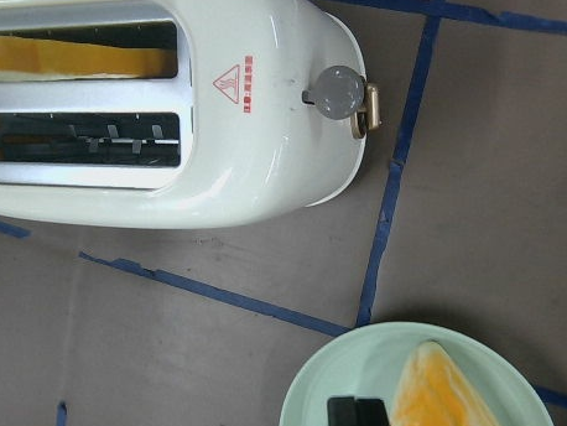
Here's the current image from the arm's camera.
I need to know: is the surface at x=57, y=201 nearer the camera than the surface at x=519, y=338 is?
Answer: yes
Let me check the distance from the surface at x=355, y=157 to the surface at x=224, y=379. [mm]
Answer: 210 millimetres
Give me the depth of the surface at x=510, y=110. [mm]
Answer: 368 millimetres
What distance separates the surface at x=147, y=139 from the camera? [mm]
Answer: 299 millimetres
